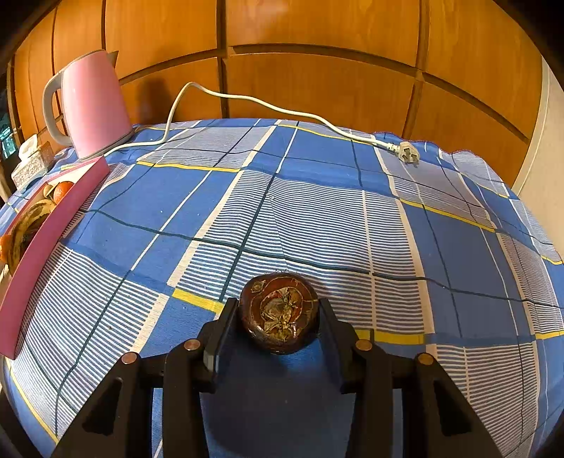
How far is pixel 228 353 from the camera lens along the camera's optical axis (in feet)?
0.274

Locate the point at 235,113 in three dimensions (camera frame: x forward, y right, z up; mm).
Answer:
(404, -91, 289)

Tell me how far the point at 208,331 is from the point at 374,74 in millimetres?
457

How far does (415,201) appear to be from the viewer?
0.207 metres

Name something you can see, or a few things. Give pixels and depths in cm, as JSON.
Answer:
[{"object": "blue checked tablecloth", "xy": [317, 218], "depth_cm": 18.0}, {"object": "dark brown round fruit", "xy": [280, 312], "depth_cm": 10.2}]

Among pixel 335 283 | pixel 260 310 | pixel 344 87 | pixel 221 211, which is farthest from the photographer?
pixel 344 87

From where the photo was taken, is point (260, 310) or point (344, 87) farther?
point (344, 87)

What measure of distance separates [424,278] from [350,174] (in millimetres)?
147

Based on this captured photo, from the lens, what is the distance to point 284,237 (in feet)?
0.541

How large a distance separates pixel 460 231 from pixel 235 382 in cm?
25.4

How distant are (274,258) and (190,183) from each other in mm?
136

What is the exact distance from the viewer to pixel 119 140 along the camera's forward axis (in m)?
0.318

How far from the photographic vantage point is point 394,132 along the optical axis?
0.350 metres

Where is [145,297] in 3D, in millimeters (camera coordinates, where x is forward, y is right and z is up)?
(123, -88, -34)

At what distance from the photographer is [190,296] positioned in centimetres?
12.7

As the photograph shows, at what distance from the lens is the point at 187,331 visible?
11.1cm

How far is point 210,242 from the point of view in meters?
0.160
